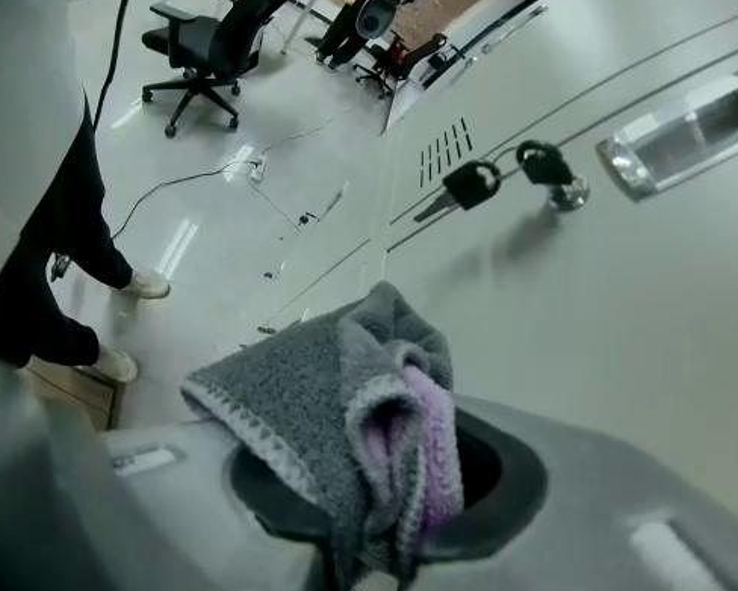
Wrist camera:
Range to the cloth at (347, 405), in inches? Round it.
3 inches
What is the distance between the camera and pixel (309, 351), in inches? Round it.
3 inches
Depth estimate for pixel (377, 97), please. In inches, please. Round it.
95 inches
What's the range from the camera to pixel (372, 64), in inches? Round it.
95 inches
